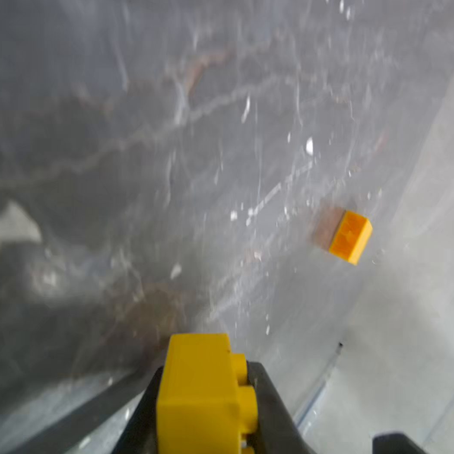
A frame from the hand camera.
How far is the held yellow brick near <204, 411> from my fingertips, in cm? approx. 3.5 cm
